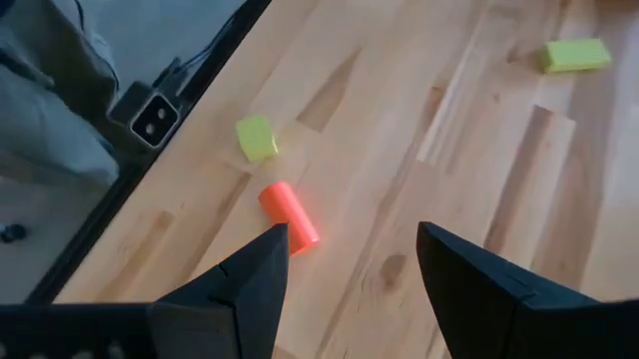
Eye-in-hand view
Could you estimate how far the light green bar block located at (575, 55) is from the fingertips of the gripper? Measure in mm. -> about 384 mm
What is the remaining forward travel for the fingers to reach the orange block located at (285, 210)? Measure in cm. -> about 16.4 cm
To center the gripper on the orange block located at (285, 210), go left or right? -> left
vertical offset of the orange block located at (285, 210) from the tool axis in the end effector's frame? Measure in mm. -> down by 70 mm
